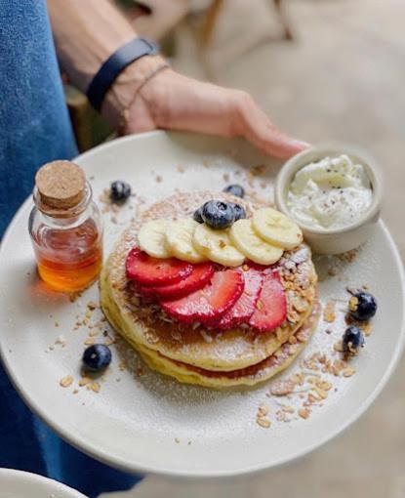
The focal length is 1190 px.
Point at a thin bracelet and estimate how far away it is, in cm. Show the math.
Position in the image: (145, 80)
Edges: (118, 132), (163, 61)
Size in the image = √((163 - 118)² + (132 - 61)²) = 84 px
True size ≈ 5.9 cm
Depth = focal length · true size / size in the image = 1190 · 5.9 / 84 = 83.6 cm
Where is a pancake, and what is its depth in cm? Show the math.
Position in the image: (196, 336)
Edges: (102, 295), (307, 316)
Size in the image = √((307 - 102)² + (316 - 295)²) = 206 px
True size ≈ 12.4 cm
Depth = focal length · true size / size in the image = 1190 · 12.4 / 206 = 71.6 cm
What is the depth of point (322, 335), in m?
0.741
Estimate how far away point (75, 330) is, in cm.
73.7
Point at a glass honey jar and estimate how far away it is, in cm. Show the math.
Position in the image: (65, 228)
Edges: (58, 161), (72, 291)
Size in the image = √((72 - 58)² + (291 - 161)²) = 131 px
True size ≈ 8.0 cm
Depth = focal length · true size / size in the image = 1190 · 8.0 / 131 = 72.7 cm
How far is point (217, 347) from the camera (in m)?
0.706
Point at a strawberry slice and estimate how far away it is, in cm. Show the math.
Position in the image: (208, 299)
Edges: (172, 315), (243, 280)
Size in the image = √((243 - 172)² + (315 - 280)²) = 79 px
True size ≈ 4.7 cm
Depth = focal length · true size / size in the image = 1190 · 4.7 / 79 = 70.8 cm
